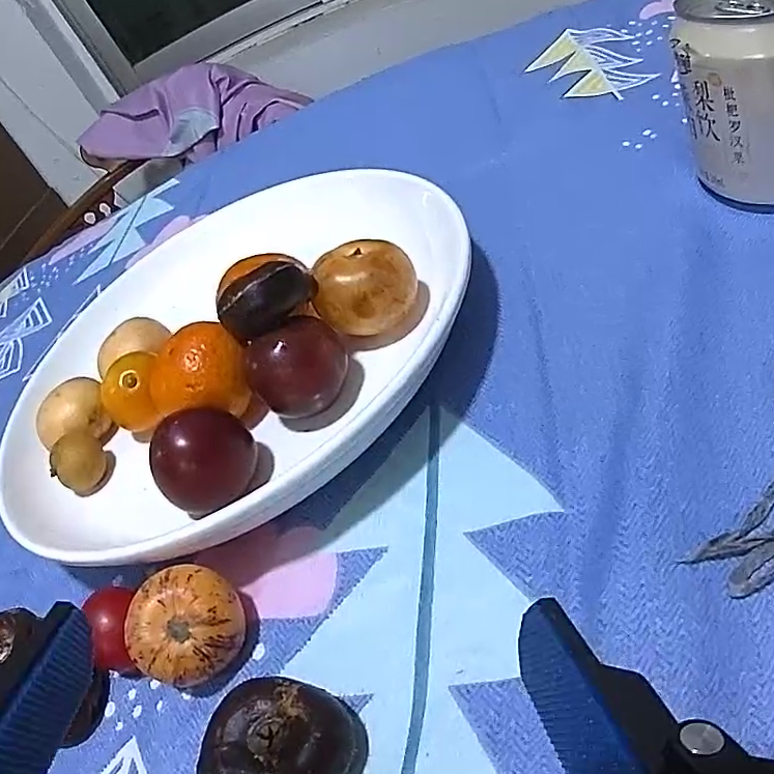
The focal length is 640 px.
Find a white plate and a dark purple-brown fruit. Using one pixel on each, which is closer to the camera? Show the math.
White plate: pixel (123, 525), depth: about 26.8 cm
Dark purple-brown fruit: pixel (203, 455), depth: about 22.4 cm
Depths: 22.4 < 26.8
Closer: dark purple-brown fruit
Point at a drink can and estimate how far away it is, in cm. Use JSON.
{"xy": [739, 44], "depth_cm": 16.8}
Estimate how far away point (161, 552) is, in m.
0.206
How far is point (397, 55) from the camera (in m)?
1.160
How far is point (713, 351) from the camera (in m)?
0.189
